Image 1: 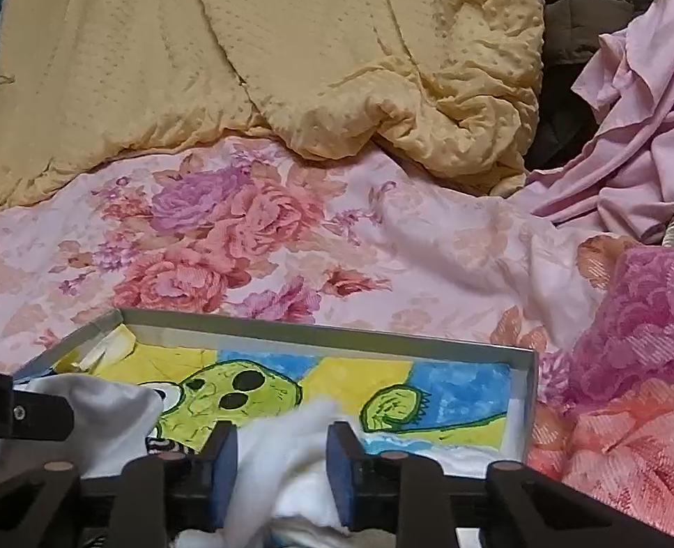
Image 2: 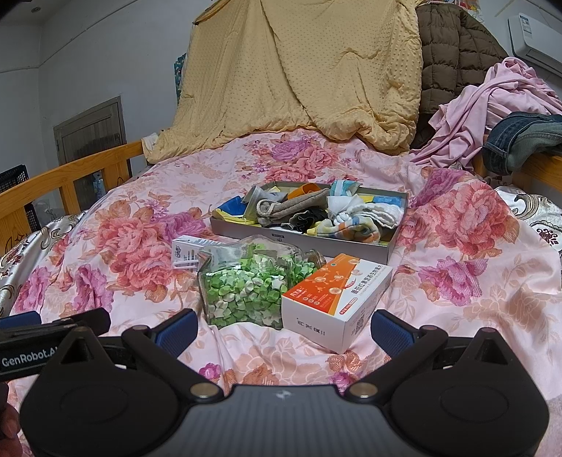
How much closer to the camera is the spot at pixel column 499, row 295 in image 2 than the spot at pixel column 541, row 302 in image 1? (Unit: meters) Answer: 0.098 m
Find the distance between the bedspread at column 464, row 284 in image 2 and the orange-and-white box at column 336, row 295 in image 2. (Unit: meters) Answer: approx. 0.174 m
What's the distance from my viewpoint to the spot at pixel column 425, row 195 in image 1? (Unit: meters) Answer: approx. 0.519 m
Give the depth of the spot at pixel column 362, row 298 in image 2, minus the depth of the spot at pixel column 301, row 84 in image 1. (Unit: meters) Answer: -0.420 m
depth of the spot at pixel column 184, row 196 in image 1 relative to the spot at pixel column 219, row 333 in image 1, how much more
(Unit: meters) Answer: approx. 0.236 m
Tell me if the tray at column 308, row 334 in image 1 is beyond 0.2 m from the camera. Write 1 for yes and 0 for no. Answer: 1
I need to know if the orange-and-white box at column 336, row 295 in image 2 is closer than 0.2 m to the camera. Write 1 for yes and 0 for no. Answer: 0
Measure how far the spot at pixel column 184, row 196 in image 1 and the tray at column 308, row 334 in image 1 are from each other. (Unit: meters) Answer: approx. 0.348 m
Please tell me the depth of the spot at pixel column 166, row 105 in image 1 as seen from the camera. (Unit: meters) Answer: approx. 0.716 m
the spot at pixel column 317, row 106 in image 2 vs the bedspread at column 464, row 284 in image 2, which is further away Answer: the spot at pixel column 317, row 106 in image 2
